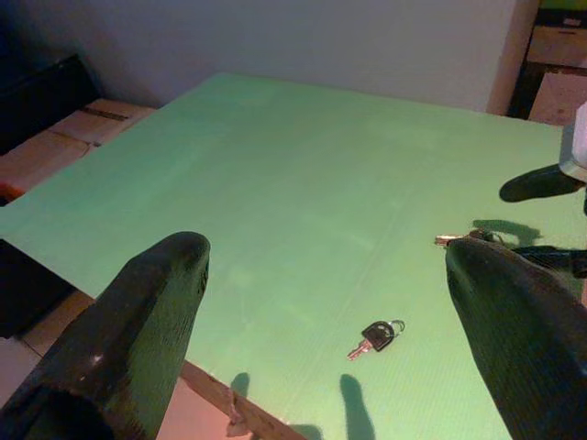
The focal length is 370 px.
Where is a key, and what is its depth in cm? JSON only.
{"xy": [380, 334], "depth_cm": 29.1}
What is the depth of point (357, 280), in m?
0.33
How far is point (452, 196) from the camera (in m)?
0.39
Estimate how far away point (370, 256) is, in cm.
34.9
